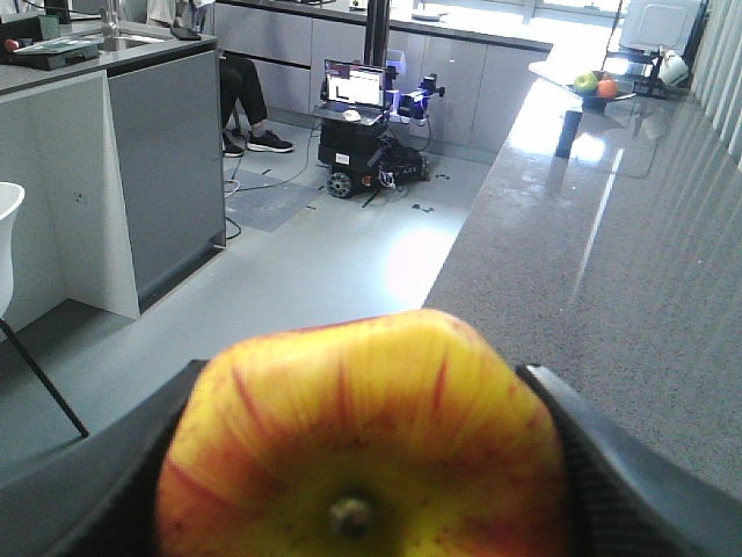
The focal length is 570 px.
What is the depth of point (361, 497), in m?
0.09
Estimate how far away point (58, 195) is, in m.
2.00
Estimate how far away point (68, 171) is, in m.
1.93
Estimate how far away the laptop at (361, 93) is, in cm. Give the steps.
True span ~ 36.3 cm
Endpoints: (325, 88), (386, 97)
Span in the image = sqrt((386 - 325)**2 + (97 - 88)**2) = 62 px
Distance from the camera = focal length * true span / span in the image = 570 * 36.3 / 62 = 333.7 cm
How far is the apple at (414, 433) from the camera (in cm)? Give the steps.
True span ~ 6.0 cm
Endpoints: (175, 433), (557, 433)
Span in the image = 557 - 175 = 382 px
Distance from the camera = focal length * true span / span in the image = 570 * 6.0 / 382 = 9.0 cm
